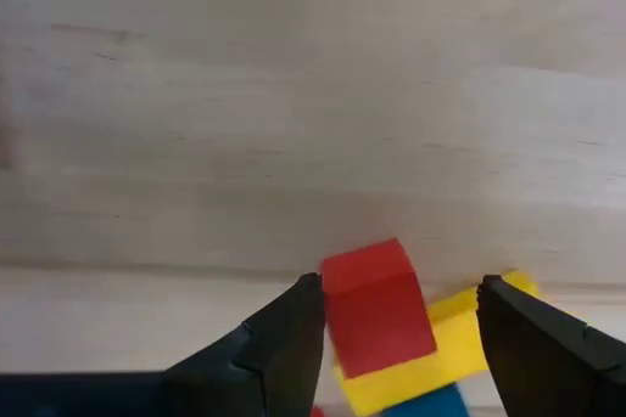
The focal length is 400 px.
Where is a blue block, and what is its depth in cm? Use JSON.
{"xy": [430, 412], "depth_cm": 14.0}
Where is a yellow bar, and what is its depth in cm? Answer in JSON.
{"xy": [460, 344], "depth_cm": 13.7}
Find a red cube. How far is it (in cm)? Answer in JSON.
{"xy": [375, 305], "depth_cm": 11.3}
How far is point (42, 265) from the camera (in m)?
0.13
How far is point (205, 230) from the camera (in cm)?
13.5
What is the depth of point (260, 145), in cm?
12.9
